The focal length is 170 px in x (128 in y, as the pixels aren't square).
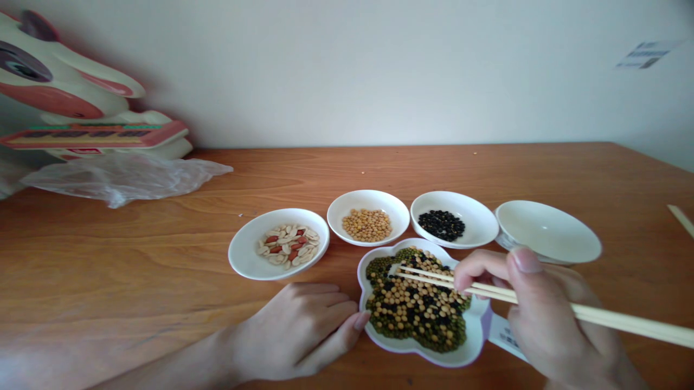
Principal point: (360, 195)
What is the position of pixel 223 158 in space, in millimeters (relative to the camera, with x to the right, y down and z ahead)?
(-347, -126, 428)

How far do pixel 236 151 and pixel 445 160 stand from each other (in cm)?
55.4

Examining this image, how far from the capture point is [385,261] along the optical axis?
236mm

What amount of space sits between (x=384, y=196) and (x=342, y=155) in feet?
0.79

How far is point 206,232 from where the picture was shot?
0.28 meters

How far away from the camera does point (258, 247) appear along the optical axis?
23.6 centimetres

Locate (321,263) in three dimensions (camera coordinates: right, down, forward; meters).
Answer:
(-0.056, 0.128, 0.242)

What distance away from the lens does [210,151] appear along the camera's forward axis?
1.507 feet

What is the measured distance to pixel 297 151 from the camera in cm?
45.4

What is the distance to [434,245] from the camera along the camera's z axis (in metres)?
0.23

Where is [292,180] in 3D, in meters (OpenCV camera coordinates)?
(-0.151, -0.046, 0.374)

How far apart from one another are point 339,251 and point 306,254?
0.05 meters

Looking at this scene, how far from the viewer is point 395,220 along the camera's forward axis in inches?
10.78

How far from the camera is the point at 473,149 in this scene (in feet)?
1.58

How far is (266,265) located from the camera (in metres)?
0.22
